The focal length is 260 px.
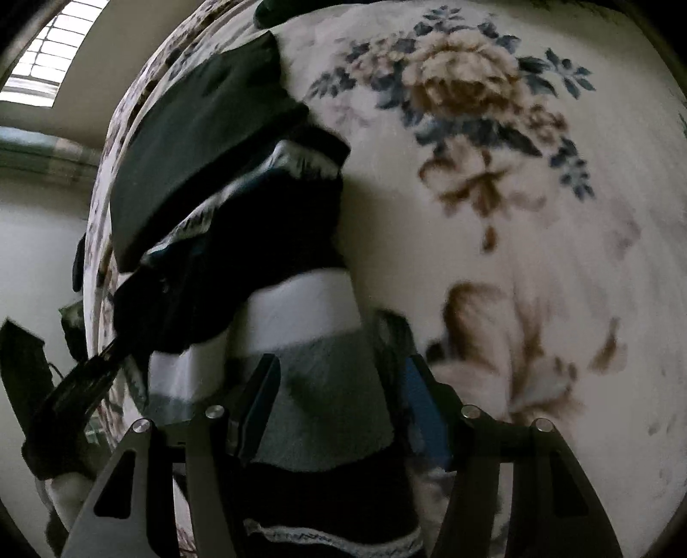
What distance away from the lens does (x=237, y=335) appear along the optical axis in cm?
15.0

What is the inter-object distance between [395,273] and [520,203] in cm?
9.4

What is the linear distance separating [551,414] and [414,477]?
0.342ft

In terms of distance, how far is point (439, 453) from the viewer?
2.71 inches

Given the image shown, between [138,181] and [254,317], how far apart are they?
12.00 inches

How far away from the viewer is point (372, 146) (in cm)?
17.0

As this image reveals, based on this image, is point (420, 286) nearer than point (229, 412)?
No

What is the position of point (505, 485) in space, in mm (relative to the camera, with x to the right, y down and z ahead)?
(112, 132, 120)

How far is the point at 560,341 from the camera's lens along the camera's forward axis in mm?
116

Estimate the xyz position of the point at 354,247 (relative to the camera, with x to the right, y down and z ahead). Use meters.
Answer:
(0.007, -0.031, 0.178)

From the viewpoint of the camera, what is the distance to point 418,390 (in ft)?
0.322

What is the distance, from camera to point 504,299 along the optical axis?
13.4cm

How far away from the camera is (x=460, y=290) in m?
0.147

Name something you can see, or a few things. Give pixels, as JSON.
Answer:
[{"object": "window", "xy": [47, 55]}]

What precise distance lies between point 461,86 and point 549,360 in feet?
0.649

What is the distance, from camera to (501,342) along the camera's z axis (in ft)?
0.441

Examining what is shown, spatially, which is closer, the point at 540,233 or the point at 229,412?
the point at 229,412
